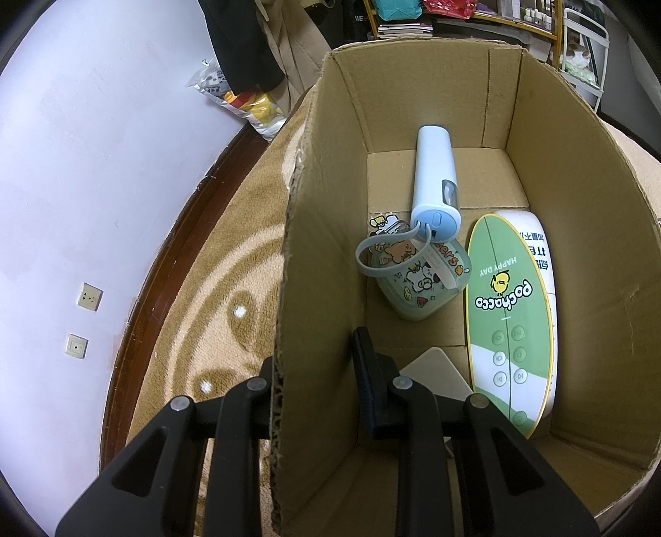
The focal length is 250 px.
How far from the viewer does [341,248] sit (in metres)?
0.12

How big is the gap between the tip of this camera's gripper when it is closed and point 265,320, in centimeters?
8.6

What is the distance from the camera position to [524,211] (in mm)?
143

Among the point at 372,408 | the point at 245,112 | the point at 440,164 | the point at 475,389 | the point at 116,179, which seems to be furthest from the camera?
the point at 245,112

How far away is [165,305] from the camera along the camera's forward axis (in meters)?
0.87

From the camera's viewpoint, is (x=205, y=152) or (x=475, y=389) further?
(x=205, y=152)

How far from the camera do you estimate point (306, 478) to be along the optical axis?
67 mm

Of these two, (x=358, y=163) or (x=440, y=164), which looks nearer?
(x=440, y=164)

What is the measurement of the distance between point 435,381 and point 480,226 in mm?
107

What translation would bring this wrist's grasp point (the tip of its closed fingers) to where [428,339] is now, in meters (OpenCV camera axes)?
(0.061, 0.007, 0.011)

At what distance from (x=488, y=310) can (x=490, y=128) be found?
150 millimetres

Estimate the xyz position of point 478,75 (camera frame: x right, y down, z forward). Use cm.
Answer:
(10.7, -13.7, 11.6)

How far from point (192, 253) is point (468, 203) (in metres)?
1.00

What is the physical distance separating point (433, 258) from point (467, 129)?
12.7cm

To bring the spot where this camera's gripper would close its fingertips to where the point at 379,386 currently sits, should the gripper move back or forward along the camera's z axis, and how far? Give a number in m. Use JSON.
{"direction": "back", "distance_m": 0.053}

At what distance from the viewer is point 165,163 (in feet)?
2.44

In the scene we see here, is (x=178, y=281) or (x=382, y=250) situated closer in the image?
(x=382, y=250)

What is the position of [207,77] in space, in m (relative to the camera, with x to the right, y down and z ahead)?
(-0.426, -0.682, 0.640)

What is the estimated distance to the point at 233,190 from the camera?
101.4 cm

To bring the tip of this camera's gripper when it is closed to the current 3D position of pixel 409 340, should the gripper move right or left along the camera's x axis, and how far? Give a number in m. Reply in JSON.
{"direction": "right", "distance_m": 0.050}

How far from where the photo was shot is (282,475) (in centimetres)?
5.4

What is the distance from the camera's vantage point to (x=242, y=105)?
30.02 inches

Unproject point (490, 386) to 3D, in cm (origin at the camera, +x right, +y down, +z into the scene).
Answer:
(8.9, 6.4, 10.7)

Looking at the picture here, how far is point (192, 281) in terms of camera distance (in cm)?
24.9

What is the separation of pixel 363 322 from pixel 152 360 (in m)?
0.24

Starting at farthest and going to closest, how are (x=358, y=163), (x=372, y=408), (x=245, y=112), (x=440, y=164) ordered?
(x=245, y=112), (x=358, y=163), (x=440, y=164), (x=372, y=408)

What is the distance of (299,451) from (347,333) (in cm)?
6.2
